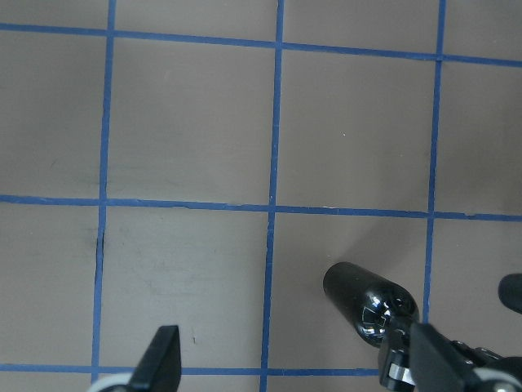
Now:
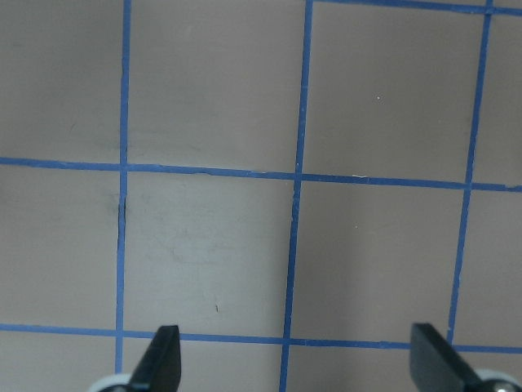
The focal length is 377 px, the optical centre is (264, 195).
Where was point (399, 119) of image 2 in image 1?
[364, 154]
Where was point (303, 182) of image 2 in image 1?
[276, 214]
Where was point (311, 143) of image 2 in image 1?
[284, 177]
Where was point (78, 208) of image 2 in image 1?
[56, 243]
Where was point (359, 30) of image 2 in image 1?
[324, 74]
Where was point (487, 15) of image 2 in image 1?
[438, 62]
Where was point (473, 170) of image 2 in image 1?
[434, 200]
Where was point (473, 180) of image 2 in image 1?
[435, 210]
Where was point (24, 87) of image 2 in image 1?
[7, 127]
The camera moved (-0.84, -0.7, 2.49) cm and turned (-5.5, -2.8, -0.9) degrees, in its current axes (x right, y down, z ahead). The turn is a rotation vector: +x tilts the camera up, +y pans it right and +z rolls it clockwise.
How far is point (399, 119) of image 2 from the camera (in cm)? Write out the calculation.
In image 1: (364, 154)
Lens distortion: small
Without the rotation = (364, 154) rotated by (5.5, 2.8, 0.9) degrees = (387, 118)
Shift in x = 387 - 399 = -12 px
Pixels from centre = 387 - 264 = 123 px
Depth = (focal length · move right - pixels from centre · move ahead) / shift = (377 · (-0.84) - 123 · 2.49) / (-12) = (-316.68 - 306.27) / (-12) = -622.95 / (-12) = 51.9 cm
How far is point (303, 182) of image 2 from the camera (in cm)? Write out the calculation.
In image 1: (276, 214)
Lens distortion: small
Without the rotation = (276, 214) rotated by (5.5, 2.8, 0.9) degrees = (294, 178)
Shift in x = 294 - 303 = -9 px, too small to triangulate
Depth ≈ 52.6 cm
